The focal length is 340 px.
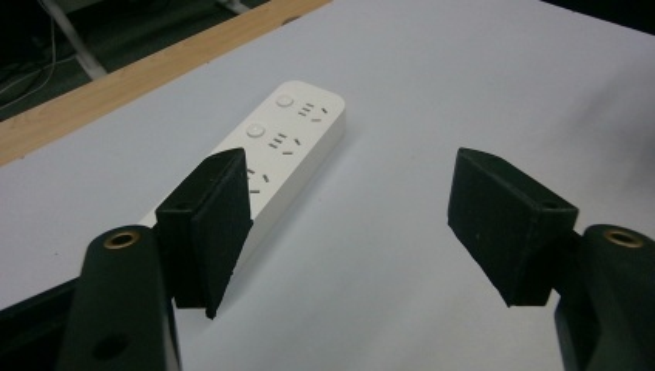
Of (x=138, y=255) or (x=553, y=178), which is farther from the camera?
(x=553, y=178)

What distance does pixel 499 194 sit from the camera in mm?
84

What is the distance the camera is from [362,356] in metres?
0.208

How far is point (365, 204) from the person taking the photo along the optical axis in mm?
272

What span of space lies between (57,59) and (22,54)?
11.7cm

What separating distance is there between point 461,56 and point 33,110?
1.597ft

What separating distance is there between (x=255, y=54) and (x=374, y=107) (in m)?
0.161

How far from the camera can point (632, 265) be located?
0.062 metres

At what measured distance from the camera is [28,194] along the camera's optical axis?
283mm

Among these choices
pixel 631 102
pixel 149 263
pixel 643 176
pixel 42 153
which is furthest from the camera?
pixel 631 102

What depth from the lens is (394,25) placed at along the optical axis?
1.398ft

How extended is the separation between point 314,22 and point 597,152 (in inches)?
13.57

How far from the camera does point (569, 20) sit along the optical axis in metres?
0.425

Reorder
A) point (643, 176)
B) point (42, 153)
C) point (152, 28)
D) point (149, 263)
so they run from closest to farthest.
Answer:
point (149, 263)
point (643, 176)
point (42, 153)
point (152, 28)

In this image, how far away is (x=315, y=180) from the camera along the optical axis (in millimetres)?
288

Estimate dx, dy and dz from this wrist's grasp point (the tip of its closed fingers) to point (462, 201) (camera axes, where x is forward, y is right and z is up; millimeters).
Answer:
(-7, 36, -9)

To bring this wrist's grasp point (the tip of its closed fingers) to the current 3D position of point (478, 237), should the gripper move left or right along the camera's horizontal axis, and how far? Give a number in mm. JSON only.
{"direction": "right", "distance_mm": 37}

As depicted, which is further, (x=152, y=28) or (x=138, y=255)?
(x=152, y=28)

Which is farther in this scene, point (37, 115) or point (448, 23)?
point (448, 23)

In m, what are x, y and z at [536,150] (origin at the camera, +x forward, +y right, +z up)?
(0.302, 0.189, 0.032)

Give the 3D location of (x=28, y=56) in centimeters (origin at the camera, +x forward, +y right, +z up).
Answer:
(146.1, -131.1, 56.7)

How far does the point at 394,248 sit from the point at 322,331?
0.079 m

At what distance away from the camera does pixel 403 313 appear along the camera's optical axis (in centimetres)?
22.2

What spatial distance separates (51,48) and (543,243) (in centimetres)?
203.8

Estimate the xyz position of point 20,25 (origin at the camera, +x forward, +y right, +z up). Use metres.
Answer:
(1.394, -1.280, 0.668)

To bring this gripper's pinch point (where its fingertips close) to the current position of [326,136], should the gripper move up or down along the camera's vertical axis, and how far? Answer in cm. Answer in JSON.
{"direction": "up", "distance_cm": 3.7}

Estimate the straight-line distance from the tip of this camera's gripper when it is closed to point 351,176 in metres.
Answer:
0.182
